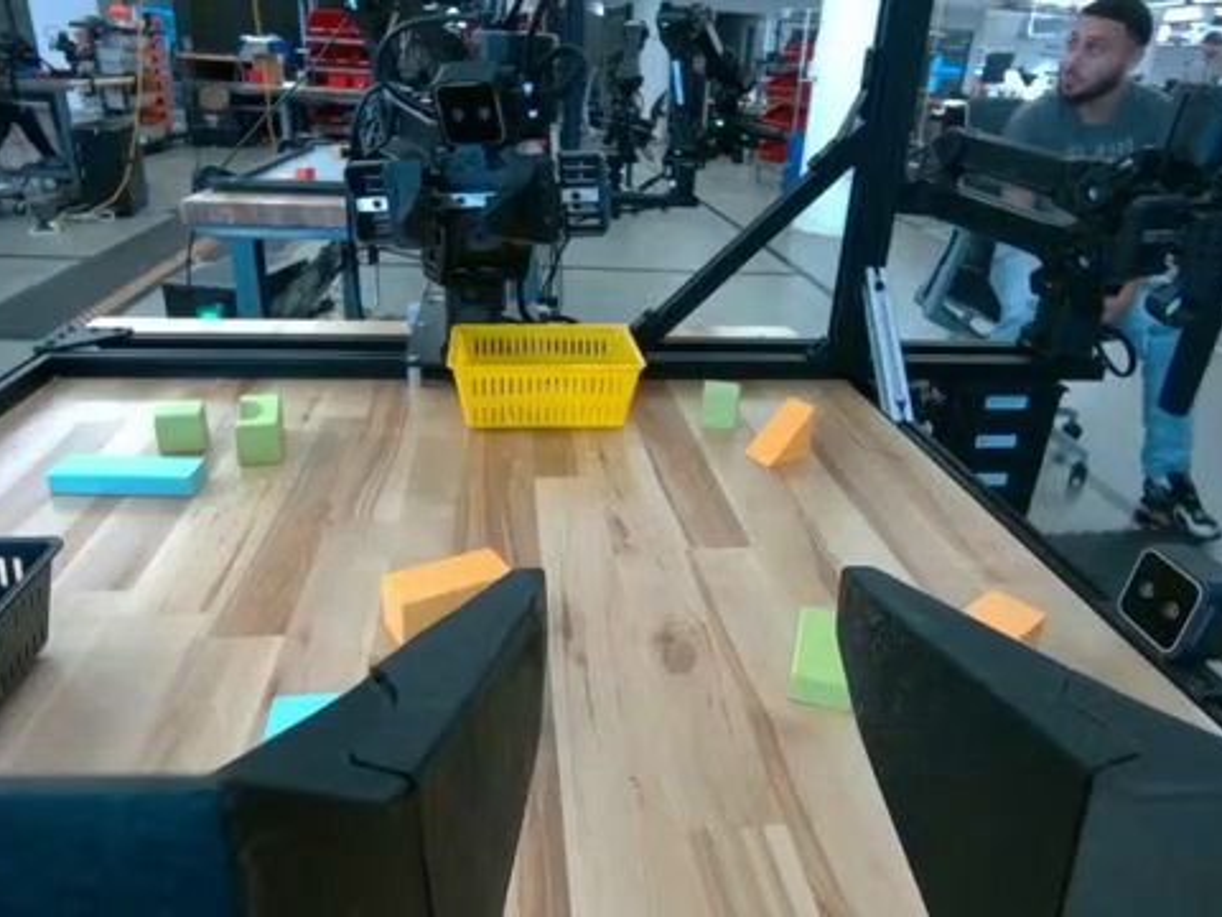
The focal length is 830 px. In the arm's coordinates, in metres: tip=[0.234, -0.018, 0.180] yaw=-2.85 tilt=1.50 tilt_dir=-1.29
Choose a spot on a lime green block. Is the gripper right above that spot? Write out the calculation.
Lime green block: pixel (818, 689)
Spot straight below the gripper: below the image
Offset right in the image ≈ 0.090 m
Offset up in the image ≈ 0.220 m
Image right, in the arm's axes = (cos(yaw), sin(yaw)) = (cos(-2.85), sin(-2.85)) = (-0.958, -0.287)
Image up, in the arm's axes = (-sin(yaw), cos(yaw)) = (0.287, -0.958)
Move = offset right × image right + offset up × image up = 0.090 × (-0.958, -0.287) + 0.220 × (0.287, -0.958) = (-0.023, -0.237) m
New position = tip + move = (0.234, -0.018) + (-0.023, -0.237) = (0.211, -0.255) m
Distance to move = √((-0.023)² + (-0.237)²) = 0.238 m
Lined up (within 0.02 m)? 0.238 ≥ 0.02, so no
